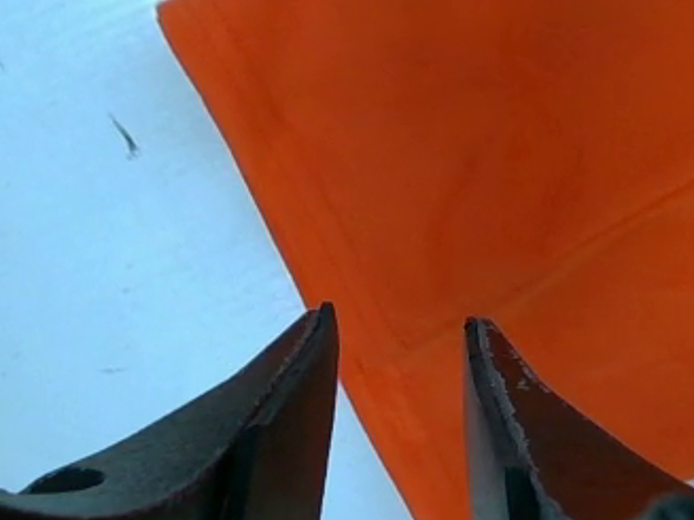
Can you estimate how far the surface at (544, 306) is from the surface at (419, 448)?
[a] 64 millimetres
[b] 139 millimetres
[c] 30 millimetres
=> a
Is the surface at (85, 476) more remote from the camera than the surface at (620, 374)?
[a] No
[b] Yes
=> a
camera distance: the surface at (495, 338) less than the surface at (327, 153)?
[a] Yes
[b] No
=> a
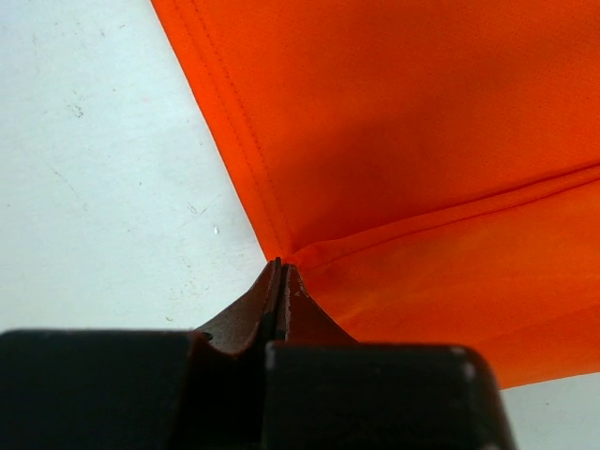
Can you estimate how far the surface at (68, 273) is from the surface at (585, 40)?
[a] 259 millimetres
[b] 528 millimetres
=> a
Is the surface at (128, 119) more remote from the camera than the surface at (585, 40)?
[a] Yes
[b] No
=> a
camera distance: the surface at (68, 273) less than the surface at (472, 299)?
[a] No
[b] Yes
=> a
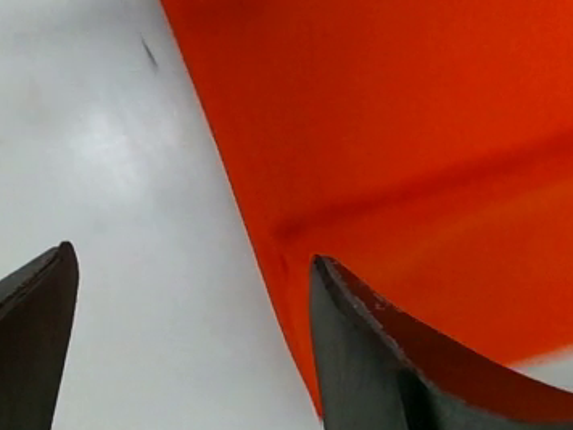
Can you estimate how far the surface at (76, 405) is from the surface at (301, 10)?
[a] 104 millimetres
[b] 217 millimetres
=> b
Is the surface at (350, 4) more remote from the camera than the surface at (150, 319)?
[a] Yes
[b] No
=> b
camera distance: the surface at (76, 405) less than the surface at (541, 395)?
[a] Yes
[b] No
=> b
